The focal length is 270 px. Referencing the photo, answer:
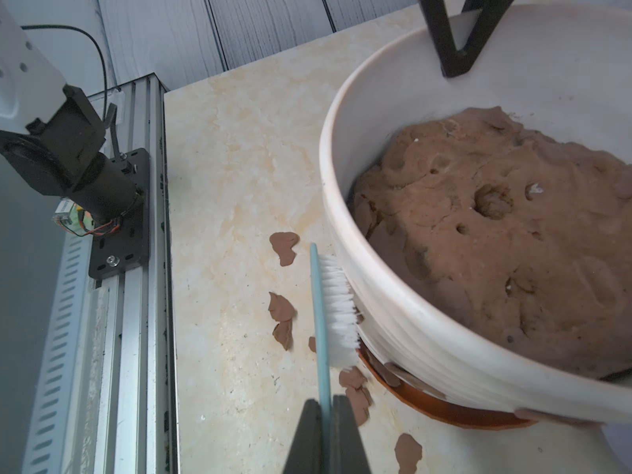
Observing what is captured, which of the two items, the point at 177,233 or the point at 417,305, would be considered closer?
the point at 417,305

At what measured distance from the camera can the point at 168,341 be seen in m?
0.278

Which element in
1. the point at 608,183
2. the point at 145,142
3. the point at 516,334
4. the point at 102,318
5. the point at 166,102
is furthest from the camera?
the point at 166,102

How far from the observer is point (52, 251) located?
0.358 meters

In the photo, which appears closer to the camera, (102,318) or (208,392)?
(208,392)

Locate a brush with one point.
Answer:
(319, 296)

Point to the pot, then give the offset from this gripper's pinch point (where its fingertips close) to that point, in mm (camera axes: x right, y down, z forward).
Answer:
[418, 340], offset (34, -19, 0)

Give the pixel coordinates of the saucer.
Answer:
[450,410]

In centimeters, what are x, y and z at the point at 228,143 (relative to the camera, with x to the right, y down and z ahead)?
(-13.2, -13.2, 41.2)

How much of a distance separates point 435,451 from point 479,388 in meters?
0.154

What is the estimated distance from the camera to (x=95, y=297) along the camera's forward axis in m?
0.313

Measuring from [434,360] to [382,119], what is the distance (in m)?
0.147

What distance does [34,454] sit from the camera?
0.796 feet

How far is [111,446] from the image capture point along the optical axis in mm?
236

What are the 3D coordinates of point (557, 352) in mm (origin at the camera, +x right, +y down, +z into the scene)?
(111, 50, 118)

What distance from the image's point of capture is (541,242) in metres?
0.139

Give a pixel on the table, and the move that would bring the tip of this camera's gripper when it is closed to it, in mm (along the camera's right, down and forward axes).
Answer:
[232, 163], offset (-122, -151, 295)

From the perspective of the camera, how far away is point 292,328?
0.855ft

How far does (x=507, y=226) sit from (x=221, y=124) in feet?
1.388

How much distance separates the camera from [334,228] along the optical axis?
11.0cm

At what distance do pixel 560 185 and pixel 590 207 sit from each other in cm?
1.8
